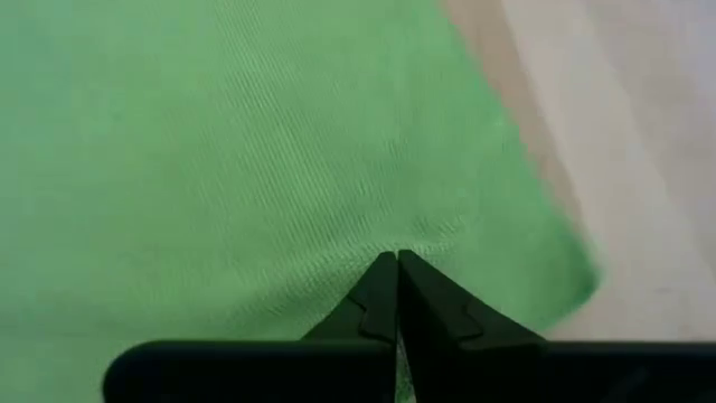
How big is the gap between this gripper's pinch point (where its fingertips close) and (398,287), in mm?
22

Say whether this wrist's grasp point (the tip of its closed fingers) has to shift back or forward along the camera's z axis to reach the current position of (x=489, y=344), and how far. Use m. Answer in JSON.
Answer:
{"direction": "back", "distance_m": 0.054}

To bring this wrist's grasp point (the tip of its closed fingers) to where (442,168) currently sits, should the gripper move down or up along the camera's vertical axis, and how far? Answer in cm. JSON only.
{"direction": "up", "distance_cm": 3.3}

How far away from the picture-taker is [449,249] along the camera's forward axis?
13.4 cm

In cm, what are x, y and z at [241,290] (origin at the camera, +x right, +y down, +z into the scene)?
(-4.0, 3.0, 12.3)

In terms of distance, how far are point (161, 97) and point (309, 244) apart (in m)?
0.09

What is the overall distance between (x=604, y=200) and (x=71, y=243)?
0.21 meters

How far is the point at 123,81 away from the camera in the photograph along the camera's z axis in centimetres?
14.8

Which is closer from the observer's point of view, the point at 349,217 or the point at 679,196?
the point at 349,217

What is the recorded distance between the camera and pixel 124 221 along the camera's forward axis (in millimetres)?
130

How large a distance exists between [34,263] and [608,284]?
20.9 centimetres

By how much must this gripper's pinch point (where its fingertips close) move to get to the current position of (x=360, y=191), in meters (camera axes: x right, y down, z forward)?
(-0.010, -0.023, 0.028)

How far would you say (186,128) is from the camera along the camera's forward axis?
143 mm

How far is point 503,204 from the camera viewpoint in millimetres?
144

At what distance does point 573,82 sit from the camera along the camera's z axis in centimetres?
17.6

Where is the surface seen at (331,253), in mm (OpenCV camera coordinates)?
(-10, 18, 128)

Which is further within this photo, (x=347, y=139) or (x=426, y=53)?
(x=426, y=53)

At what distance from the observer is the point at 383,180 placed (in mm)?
139

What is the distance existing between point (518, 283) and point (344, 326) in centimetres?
9.5

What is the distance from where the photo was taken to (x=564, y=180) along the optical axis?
155 millimetres

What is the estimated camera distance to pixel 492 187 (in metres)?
0.15

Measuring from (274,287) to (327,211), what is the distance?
3.3cm

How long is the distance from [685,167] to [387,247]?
0.483 ft

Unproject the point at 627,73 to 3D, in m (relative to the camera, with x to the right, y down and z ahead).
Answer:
(0.135, -0.066, 0.181)

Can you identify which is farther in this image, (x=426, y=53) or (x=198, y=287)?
(x=426, y=53)
